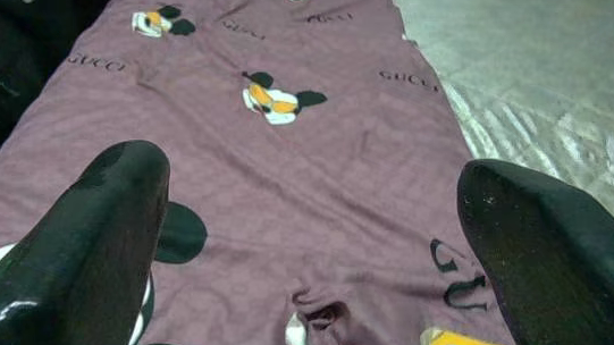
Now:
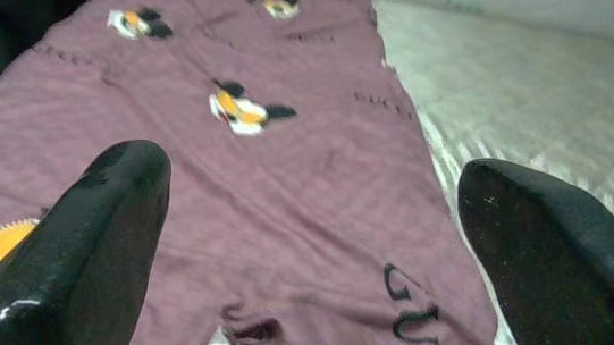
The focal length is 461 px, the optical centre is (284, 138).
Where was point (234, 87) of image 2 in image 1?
[263, 78]
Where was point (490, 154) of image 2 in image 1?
[518, 120]
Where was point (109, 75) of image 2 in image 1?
[143, 78]
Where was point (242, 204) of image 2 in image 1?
[289, 194]
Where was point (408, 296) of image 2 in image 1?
[455, 268]
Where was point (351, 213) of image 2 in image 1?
[392, 193]
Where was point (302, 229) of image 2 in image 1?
[348, 212]
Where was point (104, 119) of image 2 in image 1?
[148, 123]
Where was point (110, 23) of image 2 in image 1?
[135, 24]
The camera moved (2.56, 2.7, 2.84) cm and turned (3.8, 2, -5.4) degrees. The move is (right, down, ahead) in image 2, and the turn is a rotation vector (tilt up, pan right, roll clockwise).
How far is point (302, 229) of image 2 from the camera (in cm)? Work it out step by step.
Same point in image 1: (348, 212)
Lens distortion: small
Without the rotation = (348, 212) rotated by (-3.8, -2, 5.4) degrees = (324, 248)
Disparity in x = 324 − 302 = 22 px
Pixels from centre = 324 − 284 = 40 px
Depth = (focal length × move right − pixels from centre × move ahead) / disparity = (461 × 2.56 − 40 × 2.84) / 22 = (1180.16 − 113.6) / 22 = 1066.56 / 22 = 48.5 cm
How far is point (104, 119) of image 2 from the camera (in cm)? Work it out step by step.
Same point in image 1: (148, 123)
Lens distortion: small
Without the rotation = (148, 123) rotated by (-3.8, -2, 5.4) degrees = (131, 140)
Disparity in x = 131 − 104 = 27 px
Pixels from centre = 131 − 284 = -153 px
Depth = (focal length × move right − pixels from centre × move ahead) / disparity = (461 × 2.56 − (-153) × 2.84) / 27 = (1180.16 − (-434.52)) / 27 = 1614.68 / 27 = 59.8 cm
